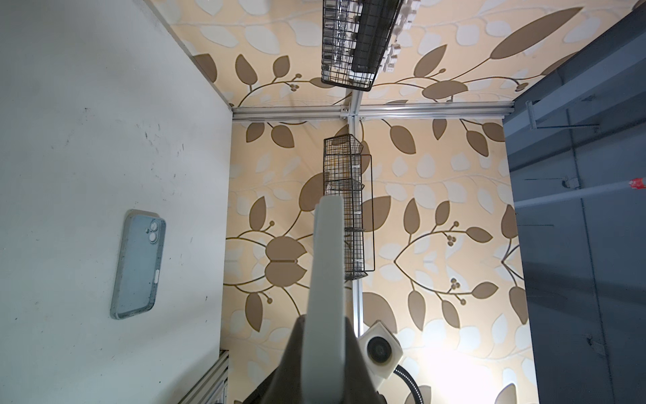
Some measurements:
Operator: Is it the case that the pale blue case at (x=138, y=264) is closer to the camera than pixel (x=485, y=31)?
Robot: yes
